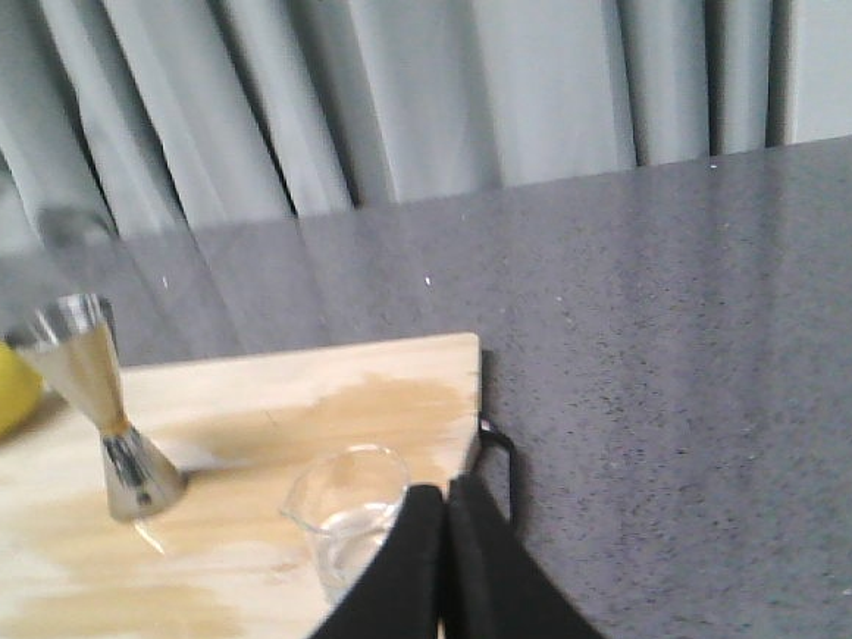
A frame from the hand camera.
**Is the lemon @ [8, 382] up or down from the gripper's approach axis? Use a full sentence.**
For pointing at the lemon @ [8, 382], the required vertical shift in the gripper's frame is down.

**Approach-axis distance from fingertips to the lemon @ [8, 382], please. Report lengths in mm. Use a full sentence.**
The approach-axis offset between the TCP and the lemon @ [8, 382] is 313mm.

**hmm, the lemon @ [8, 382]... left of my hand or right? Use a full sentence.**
From the hand's current position, the lemon @ [8, 382] is to the left.

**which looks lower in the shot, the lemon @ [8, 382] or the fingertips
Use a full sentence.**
In the shot, the fingertips appear lower than the lemon @ [8, 382].

